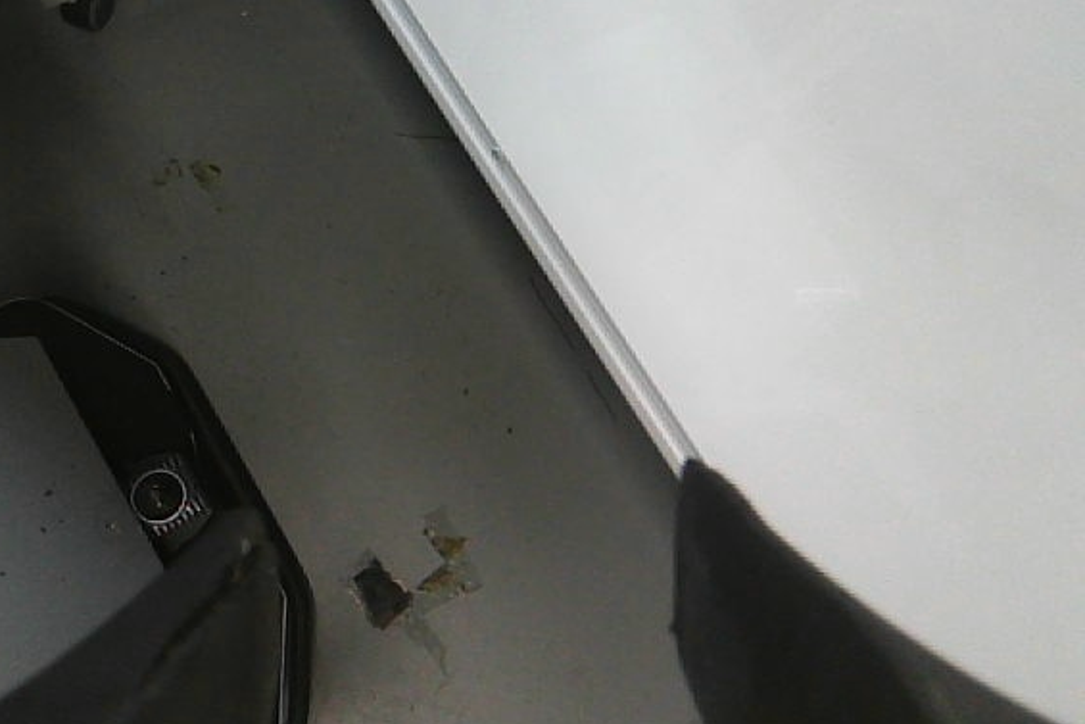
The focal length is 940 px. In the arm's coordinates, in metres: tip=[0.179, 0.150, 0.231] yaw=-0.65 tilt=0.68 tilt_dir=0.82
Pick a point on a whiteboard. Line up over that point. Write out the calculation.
Whiteboard: at (817, 166)
Spot straight below the gripper: (415, 616)
Error right in the picture ≈ 0.135 m
Error up in the picture ≈ 0.141 m
Picture right, in the arm's axes = (cos(yaw), sin(yaw)) = (cos(-0.65), sin(-0.65)) = (0.796, -0.605)
Picture up, in the arm's axes = (-sin(yaw), cos(yaw)) = (0.605, 0.796)
Move = error right * picture right + error up * picture up = 0.135 * (0.796, -0.605) + 0.141 * (0.605, 0.796) = (0.193, 0.031) m
Target = tip + move = (0.179, 0.150) + (0.193, 0.031) = (0.372, 0.181) m
Distance to move = sqrt(0.193^2 + 0.031^2) = 0.195 m
Already lined up (within 0.02 m)? 0.195 >= 0.02, so no
